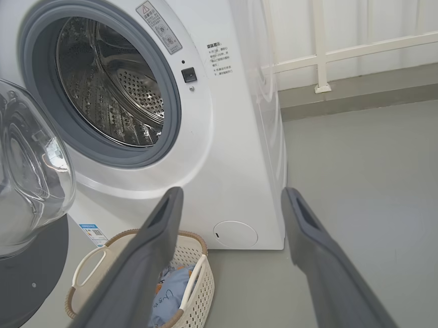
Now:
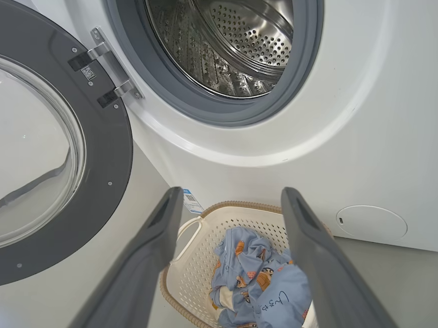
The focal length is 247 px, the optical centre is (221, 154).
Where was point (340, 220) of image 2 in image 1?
[216, 235]
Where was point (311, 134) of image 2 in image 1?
[186, 172]
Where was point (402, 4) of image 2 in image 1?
[216, 101]
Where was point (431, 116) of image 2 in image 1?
[244, 160]
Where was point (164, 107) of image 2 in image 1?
[72, 152]
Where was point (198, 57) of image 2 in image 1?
[106, 111]
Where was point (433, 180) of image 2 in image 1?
[258, 198]
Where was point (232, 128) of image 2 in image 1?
[131, 169]
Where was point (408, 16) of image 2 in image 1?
[220, 107]
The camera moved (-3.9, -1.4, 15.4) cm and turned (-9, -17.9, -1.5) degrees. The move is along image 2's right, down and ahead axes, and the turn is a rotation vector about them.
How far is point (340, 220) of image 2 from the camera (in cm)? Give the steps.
Same point in image 1: (216, 235)
Lens distortion: small
Corrected for the turn = (216, 235) rotated by (9, 17.9, 1.5) degrees = (292, 197)
Shift in x = 292 − 340 = -48 px
Pixels from centre = 292 − 221 = 71 px
Depth = (focal length × move right − pixels from centre × move ahead) / shift = (247 × (-3.9) − 71 × 15.4) / (-48) = (-963.3 − 1093.4) / (-48) = -2056.7 / (-48) = 42.8 cm
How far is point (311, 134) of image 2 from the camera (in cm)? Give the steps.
Same point in image 1: (186, 172)
Lens distortion: small
Corrected for the turn = (186, 172) rotated by (9, 17.9, 1.5) degrees = (264, 133)
Shift in x = 264 − 311 = -47 px
Pixels from centre = 264 − 221 = 43 px
Depth = (focal length × move right − pixels from centre × move ahead) / shift = (247 × (-3.9) − 43 × 15.4) / (-47) = (-963.3 − 662.2) / (-47) = -1625.5 / (-47) = 34.6 cm
